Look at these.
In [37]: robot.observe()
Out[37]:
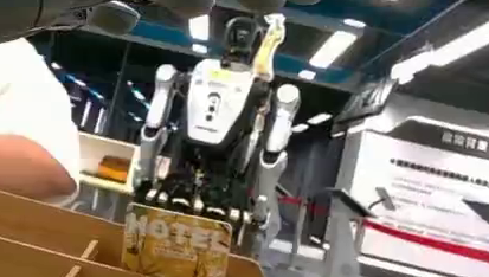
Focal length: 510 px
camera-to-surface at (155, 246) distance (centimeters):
26.4
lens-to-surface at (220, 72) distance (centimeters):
212.6
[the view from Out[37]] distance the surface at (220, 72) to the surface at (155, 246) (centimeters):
189.3
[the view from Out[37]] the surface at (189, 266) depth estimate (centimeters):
26.4
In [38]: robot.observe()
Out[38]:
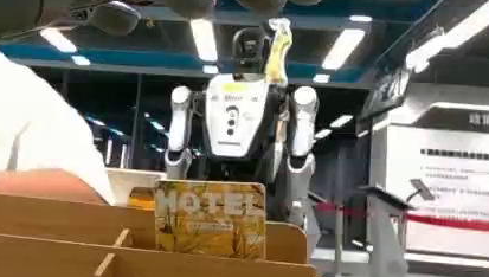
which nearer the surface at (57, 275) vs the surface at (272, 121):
surface at (57, 275)
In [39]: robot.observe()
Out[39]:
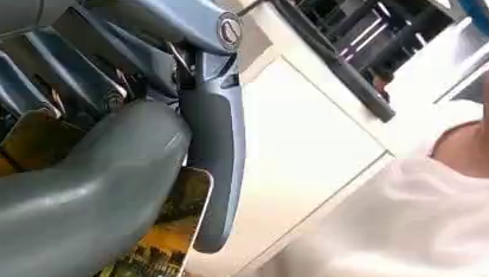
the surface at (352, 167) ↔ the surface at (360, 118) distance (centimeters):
6.0
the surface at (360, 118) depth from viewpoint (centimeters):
45.5
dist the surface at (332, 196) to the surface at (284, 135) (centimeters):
10.7
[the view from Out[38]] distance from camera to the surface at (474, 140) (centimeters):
602.2
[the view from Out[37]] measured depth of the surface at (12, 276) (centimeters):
26.2
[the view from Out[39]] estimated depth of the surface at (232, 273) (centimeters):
54.4
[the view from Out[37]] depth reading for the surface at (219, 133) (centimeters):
209.5
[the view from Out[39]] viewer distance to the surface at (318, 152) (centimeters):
46.7
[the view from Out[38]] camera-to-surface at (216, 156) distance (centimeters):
210.9
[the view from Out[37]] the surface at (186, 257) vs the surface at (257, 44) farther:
surface at (257, 44)
